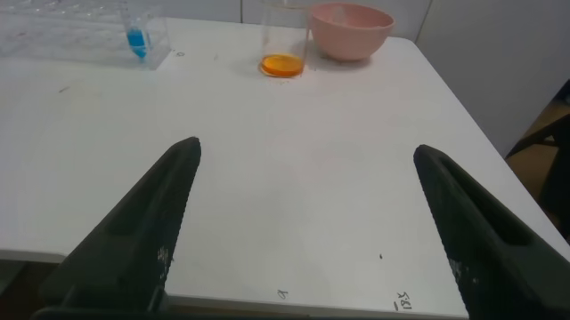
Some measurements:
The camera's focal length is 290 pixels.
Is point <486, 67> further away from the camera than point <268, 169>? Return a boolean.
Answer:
true
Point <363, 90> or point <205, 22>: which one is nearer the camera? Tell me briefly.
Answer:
Comparing point <363, 90> with point <205, 22>, the nearer to the camera is point <363, 90>.
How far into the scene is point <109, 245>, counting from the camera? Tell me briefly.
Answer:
Point <109, 245> sits 2.8 inches from the camera.
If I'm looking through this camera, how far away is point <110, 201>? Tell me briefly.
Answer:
Point <110, 201> has a depth from the camera of 10.5 inches.
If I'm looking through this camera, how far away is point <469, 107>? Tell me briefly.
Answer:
Point <469, 107> appears at a camera distance of 30.4 inches.
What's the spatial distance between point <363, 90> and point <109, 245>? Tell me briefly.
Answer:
A straight line from point <363, 90> to point <109, 245> would be 17.5 inches long.
